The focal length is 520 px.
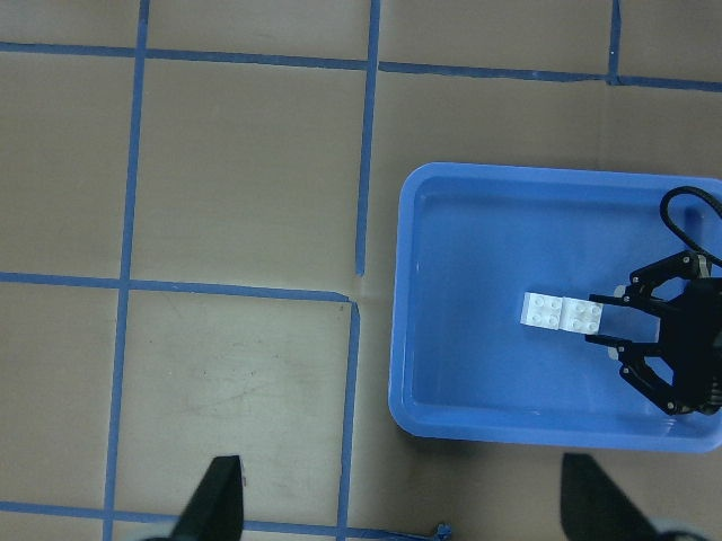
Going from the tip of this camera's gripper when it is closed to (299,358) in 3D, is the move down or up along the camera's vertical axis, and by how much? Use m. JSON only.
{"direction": "down", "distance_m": 0.033}

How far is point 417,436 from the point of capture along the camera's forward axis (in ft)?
1.749

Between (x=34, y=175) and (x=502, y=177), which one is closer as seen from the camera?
(x=502, y=177)

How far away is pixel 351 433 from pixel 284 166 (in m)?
0.283

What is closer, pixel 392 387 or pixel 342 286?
pixel 392 387

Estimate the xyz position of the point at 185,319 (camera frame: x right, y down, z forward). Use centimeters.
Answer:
(-18.6, 5.2, 53.8)

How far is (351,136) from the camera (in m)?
0.537

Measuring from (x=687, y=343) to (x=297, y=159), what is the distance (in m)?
0.390

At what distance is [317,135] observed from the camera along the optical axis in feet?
1.765

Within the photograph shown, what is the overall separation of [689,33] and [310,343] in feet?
1.654

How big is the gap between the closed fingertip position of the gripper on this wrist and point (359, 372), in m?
0.378

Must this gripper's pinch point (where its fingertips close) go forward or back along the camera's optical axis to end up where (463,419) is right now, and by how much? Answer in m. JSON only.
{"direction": "forward", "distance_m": 0.358}

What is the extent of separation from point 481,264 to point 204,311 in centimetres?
28.8

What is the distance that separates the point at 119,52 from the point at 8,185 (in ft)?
0.593

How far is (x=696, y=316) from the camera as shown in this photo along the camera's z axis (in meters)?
0.410

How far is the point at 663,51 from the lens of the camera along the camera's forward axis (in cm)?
53.4

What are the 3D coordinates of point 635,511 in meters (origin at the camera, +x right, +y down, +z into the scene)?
(0.059, 0.053, 0.114)

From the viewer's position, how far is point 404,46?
53.8cm

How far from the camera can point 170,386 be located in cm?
53.8

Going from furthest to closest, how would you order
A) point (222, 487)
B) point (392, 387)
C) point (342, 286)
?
point (342, 286)
point (392, 387)
point (222, 487)

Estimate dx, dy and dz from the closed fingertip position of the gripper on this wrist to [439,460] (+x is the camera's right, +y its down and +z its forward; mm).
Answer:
(63, 137, 372)

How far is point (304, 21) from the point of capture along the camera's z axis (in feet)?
1.770

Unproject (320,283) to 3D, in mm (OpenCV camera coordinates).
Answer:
(-46, 14, 537)

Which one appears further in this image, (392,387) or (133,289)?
(133,289)

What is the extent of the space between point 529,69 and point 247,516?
544 millimetres

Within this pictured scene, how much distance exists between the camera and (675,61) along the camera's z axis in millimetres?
534

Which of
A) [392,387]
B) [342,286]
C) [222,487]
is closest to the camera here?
[222,487]
